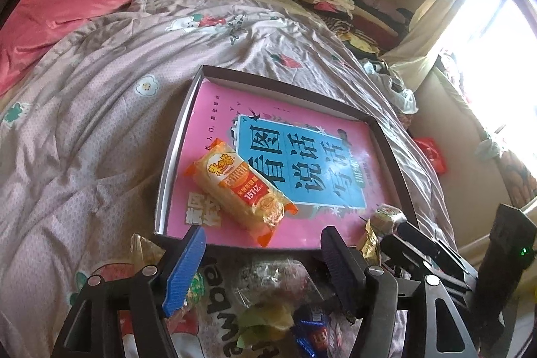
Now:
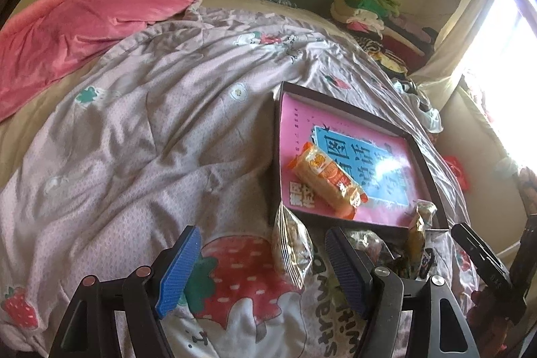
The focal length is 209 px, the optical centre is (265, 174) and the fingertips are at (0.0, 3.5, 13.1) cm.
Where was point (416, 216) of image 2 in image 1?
[366, 231]
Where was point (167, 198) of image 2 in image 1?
[56, 222]
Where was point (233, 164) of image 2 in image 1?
[121, 177]
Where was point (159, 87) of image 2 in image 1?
[73, 92]
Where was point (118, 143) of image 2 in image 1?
[30, 162]
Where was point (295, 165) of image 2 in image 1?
[195, 171]
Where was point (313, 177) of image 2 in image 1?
[214, 187]
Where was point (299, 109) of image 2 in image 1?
[222, 95]
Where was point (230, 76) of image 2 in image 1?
[145, 67]
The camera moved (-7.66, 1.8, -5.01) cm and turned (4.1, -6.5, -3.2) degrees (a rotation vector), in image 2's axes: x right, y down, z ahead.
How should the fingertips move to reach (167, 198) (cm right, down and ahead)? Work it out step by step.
Match in image 1: (56, 222)
Lens distortion: too large to triangulate
Depth by eye ≈ 16.8 cm
Right of the camera ≈ -8.5 cm
Down from the camera ≈ 2.1 cm
Offset = (right, down, depth) - fingertips = (-8.5, 2.1, 16.8) - (0.0, 3.5, 13.1) = (-8.5, -1.4, 3.7) cm
Between the fingers? no
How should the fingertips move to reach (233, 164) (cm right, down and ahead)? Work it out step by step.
Match in image 1: (121, 177)
Lens distortion: too large to triangulate
Depth by eye ≈ 21.8 cm
Right of the camera = (x - centre x) × depth / focal length = (233 - 265) × 21.8 / 209 = -3.3 cm
Down from the camera = (y - centre y) × depth / focal length = (164 - 174) × 21.8 / 209 = -1.0 cm
Offset = (right, down, depth) - fingertips = (-3.3, -1.0, 21.8) - (0.0, 3.5, 13.1) = (-3.3, -4.5, 8.7) cm
Between the fingers? no
